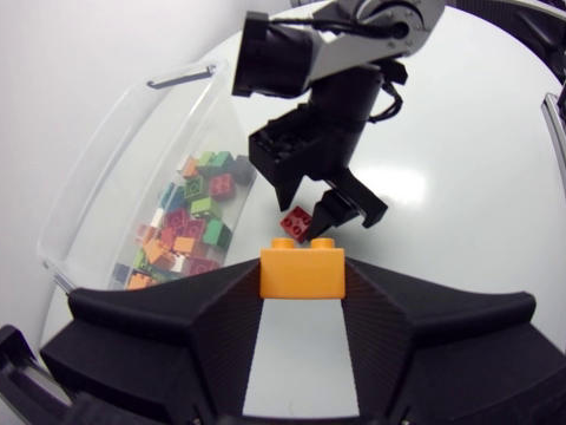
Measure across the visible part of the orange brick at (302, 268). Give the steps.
True size ≈ 1.9 cm
Endpoints: (302, 248), (302, 299)
Apparent size = 299 − 248 = 51 px
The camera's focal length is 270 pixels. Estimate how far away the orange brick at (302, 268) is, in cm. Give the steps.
Depth = focal length × true size ÷ apparent size = 270 × 1.9 ÷ 51 = 10.1 cm
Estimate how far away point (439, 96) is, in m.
0.40
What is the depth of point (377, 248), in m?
0.29
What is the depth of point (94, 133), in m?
0.27
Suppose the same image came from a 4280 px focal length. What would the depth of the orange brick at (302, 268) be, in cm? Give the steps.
Depth = focal length × true size ÷ apparent size = 4280 × 1.9 ÷ 51 = 159.5 cm
